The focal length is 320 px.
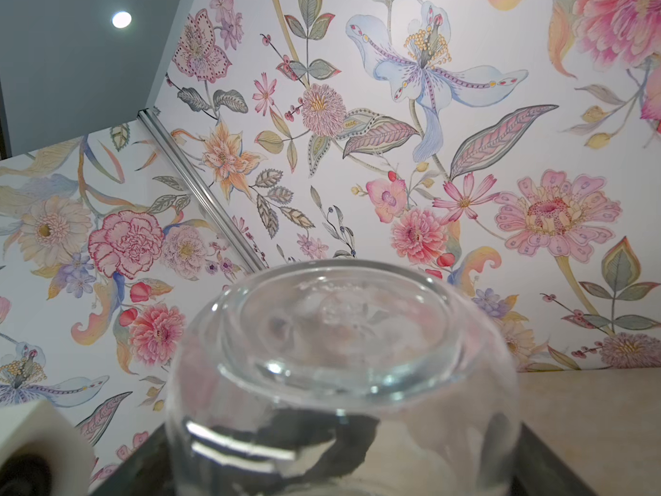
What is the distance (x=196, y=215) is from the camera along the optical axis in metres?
0.93

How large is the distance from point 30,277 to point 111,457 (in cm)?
37.7

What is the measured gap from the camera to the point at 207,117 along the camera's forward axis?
0.80 m

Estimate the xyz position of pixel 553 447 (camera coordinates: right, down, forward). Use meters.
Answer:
(0.353, 0.293, 0.498)

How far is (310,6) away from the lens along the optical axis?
0.53 metres

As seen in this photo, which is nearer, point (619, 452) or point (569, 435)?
point (619, 452)

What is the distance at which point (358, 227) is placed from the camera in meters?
0.70

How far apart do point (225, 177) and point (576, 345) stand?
851 mm

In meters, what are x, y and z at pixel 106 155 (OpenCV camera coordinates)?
(-0.561, -0.217, 0.824)

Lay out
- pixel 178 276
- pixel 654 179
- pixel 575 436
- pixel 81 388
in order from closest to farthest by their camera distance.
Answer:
pixel 654 179 → pixel 575 436 → pixel 81 388 → pixel 178 276

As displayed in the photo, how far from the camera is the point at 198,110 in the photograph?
804mm

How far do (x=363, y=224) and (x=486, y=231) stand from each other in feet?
0.81

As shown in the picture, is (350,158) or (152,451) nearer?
(152,451)

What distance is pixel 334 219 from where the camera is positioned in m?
0.73

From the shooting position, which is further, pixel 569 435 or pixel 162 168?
pixel 162 168

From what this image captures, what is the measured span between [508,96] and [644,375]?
46.1cm

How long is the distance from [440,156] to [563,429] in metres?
0.46

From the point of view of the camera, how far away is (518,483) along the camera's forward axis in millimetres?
79

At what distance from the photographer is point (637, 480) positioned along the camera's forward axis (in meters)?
0.40

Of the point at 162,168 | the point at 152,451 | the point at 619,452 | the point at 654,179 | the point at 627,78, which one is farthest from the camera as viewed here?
the point at 162,168

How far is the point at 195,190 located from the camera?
934mm

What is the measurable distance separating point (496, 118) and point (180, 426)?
508 millimetres

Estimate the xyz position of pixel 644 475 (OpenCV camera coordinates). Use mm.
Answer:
(404, 272, 403)
